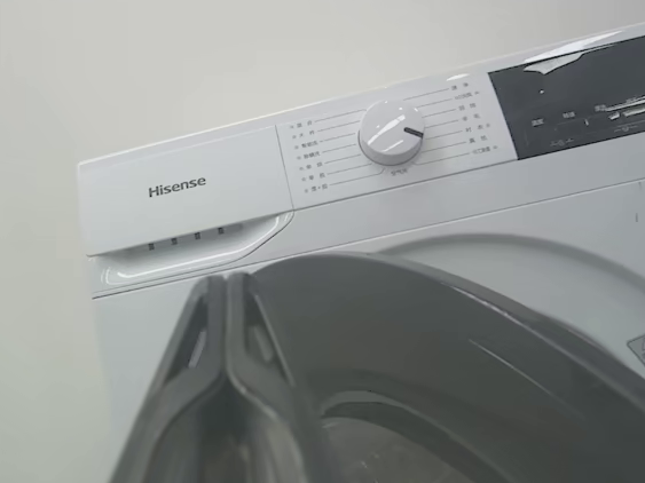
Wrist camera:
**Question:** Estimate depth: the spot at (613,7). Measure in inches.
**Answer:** 43.4 inches

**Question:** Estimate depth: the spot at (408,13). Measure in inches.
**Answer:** 44.2 inches

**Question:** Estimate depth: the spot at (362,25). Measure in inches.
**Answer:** 44.3 inches

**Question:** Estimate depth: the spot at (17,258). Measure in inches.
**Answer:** 44.1 inches

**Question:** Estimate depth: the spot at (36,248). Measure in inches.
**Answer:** 44.1 inches

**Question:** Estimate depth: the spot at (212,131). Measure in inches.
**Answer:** 20.8 inches

